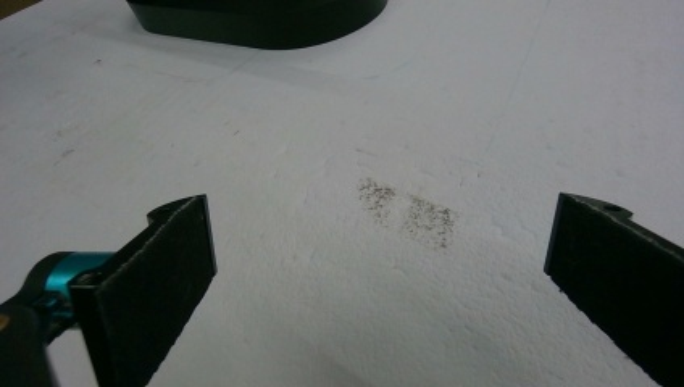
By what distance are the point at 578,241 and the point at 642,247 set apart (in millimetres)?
15

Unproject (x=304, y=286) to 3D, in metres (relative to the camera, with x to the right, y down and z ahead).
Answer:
(-0.016, 0.040, 0.151)

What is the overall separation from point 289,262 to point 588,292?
0.372 feet

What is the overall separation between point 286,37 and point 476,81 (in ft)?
0.50

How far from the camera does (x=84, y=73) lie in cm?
32.8

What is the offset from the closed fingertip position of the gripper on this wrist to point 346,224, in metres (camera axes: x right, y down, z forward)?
(-0.007, 0.009, 0.055)

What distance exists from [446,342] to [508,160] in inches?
3.85

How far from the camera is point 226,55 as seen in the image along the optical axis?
30.0cm

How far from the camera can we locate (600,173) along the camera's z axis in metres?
0.16

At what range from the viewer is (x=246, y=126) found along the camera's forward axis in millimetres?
230

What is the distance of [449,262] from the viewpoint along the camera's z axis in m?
0.15

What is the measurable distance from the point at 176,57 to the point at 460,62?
24.5 centimetres

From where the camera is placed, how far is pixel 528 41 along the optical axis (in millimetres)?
240

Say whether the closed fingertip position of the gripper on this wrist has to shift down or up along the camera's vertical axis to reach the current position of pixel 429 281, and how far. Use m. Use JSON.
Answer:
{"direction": "down", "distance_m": 0.030}

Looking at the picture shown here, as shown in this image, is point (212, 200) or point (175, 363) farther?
point (212, 200)

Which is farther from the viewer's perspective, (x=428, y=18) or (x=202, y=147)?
(x=428, y=18)

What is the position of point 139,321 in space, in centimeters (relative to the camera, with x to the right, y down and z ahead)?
(-3.7, 2.4, 6.4)

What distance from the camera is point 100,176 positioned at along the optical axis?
0.728 feet

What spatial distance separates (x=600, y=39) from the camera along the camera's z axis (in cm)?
22.8

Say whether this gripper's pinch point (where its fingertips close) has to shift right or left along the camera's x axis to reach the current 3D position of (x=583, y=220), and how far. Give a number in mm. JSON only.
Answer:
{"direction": "right", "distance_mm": 46}

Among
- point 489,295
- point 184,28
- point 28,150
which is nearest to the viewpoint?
point 489,295

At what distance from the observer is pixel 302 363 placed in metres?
0.13

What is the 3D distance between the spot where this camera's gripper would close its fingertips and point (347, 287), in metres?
0.05

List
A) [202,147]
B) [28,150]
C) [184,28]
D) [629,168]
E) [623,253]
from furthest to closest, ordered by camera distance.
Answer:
[184,28] → [28,150] → [202,147] → [629,168] → [623,253]

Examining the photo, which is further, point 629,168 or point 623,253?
point 629,168

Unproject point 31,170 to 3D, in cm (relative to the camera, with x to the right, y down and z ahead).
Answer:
(-21.3, -1.6, 23.9)

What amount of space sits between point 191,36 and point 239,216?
0.783 feet
